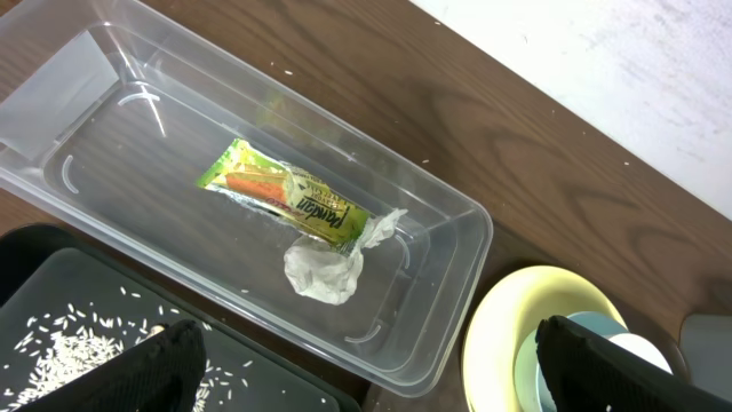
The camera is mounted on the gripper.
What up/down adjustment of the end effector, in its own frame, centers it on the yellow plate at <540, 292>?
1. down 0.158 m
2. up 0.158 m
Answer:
1
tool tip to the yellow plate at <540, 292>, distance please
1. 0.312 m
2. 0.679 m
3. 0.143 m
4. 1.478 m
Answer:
1
